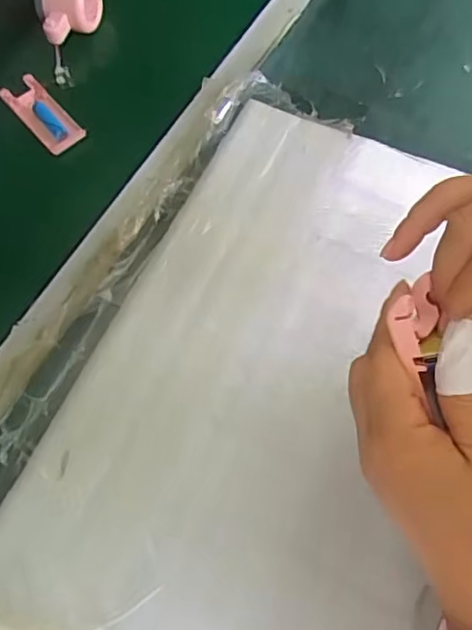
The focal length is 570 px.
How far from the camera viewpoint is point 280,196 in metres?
0.547

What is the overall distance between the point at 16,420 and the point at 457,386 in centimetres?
39.0

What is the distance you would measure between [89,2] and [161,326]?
379 millimetres

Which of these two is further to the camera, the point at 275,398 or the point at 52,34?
the point at 52,34

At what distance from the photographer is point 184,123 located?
577mm

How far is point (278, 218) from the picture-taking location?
54.0 centimetres

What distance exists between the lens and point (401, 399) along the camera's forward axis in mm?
235

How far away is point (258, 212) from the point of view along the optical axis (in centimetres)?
54.2

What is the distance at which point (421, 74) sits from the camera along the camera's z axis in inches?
23.84

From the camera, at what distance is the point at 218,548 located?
47.2 centimetres

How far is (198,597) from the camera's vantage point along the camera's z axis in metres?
0.462

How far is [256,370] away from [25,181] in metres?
0.706

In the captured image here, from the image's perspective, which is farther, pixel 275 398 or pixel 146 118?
pixel 146 118

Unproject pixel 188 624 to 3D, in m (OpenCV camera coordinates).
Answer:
(-0.032, 0.226, 0.456)

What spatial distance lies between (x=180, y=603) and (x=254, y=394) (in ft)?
0.528

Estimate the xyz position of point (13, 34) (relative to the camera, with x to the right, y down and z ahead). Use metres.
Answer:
(-0.260, -0.331, 0.666)

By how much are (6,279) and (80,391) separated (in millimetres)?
717

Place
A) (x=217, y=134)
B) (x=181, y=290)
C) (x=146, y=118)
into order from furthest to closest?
(x=146, y=118) > (x=217, y=134) > (x=181, y=290)

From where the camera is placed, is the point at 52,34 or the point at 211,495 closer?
the point at 211,495

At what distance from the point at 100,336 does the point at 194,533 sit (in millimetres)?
181

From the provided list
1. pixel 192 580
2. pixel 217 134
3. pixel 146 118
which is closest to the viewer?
pixel 192 580

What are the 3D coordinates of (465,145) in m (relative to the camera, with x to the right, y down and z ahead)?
(0.247, -0.182, 0.569)

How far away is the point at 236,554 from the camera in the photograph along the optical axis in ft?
1.544
